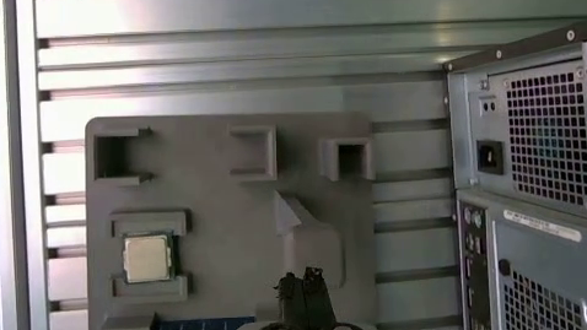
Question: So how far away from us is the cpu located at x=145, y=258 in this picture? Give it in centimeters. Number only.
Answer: 35.0

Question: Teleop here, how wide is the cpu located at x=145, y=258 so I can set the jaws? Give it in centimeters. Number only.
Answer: 3.4

